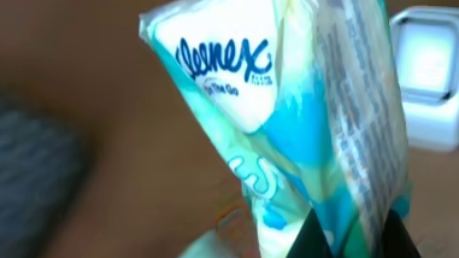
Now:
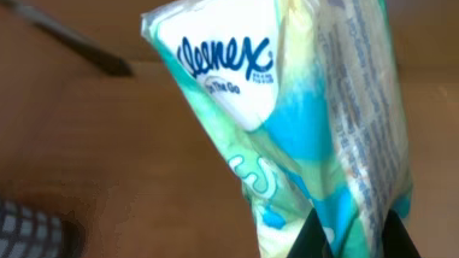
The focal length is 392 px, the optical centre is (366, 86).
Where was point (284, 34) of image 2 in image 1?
moved
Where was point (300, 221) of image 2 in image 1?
moved
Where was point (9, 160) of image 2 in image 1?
[22, 63]
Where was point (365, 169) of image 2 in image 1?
moved
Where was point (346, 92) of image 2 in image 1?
moved
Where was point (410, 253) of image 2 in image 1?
on the gripper
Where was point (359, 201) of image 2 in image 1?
moved
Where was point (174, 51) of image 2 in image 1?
on the gripper
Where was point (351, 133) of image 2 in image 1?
moved
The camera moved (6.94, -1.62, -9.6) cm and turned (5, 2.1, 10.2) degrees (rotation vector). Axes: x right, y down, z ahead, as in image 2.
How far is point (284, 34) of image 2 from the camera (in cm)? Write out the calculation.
In image 1: it moved, so can't triangulate
Depth ≈ 6.8 cm
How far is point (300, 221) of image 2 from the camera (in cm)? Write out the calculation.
In image 1: it moved, so can't triangulate
Depth ≈ 9.7 cm
